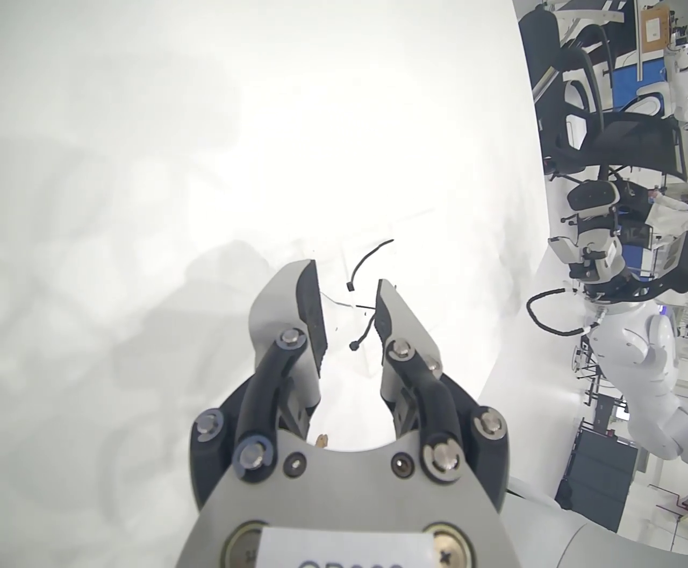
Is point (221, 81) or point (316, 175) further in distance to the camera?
point (316, 175)

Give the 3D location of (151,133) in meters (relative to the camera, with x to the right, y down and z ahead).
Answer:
(-0.090, -0.068, 0.111)

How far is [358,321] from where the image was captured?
0.21m

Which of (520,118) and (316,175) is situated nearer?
(316,175)

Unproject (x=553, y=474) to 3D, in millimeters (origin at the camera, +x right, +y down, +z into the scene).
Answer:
(3379, 3170, 3961)

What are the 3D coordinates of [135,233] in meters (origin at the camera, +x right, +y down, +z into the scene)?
(-0.098, -0.023, 0.112)

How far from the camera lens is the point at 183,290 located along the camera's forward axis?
5.03 inches

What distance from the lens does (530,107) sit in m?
0.39

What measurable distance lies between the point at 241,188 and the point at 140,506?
179 millimetres

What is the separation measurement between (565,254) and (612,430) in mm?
6735

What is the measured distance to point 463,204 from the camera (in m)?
0.29

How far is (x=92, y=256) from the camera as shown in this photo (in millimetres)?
104

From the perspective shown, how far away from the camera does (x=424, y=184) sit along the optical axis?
0.24 metres

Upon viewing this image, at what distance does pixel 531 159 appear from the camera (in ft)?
1.37

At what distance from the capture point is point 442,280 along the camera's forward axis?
0.28 meters

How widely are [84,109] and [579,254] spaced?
0.46 meters

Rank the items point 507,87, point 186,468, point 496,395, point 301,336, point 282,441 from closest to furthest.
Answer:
point 282,441 → point 301,336 → point 186,468 → point 507,87 → point 496,395

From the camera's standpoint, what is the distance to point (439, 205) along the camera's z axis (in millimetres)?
262

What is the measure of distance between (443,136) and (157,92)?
238 mm

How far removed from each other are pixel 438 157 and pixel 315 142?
14.4 cm

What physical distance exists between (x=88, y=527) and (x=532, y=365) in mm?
3582

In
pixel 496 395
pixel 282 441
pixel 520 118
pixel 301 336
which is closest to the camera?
pixel 282 441

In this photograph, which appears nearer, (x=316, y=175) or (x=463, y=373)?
(x=316, y=175)
